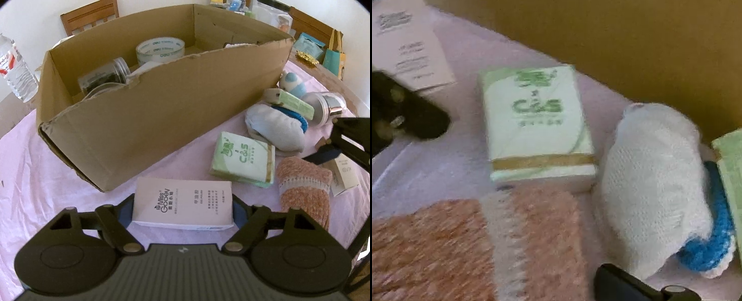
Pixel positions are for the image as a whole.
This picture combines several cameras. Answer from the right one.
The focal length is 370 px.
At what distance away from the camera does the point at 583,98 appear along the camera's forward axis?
0.212m

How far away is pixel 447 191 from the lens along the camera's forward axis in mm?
167

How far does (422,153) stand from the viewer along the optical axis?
17.4 cm

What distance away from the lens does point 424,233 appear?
0.373 feet

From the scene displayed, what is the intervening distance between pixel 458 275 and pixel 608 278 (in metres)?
0.050

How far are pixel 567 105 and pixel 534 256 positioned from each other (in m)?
0.080

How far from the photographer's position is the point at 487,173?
6.92 inches

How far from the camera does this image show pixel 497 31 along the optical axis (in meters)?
0.227

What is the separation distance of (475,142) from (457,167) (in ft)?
0.054

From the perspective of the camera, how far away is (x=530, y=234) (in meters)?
0.122

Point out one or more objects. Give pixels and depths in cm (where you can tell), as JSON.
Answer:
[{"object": "white knitted sock", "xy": [653, 195]}, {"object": "orange-pink knitted sock", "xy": [471, 275], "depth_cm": 11.1}]

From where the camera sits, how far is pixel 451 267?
0.110 meters

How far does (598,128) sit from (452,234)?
4.34 inches

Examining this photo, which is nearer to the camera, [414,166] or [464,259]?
[464,259]

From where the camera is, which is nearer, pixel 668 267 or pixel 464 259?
pixel 464 259

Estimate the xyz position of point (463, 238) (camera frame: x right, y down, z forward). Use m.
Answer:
(-0.029, 0.028, 0.116)

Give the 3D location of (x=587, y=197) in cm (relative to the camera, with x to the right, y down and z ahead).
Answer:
(1.4, 2.1, 17.0)
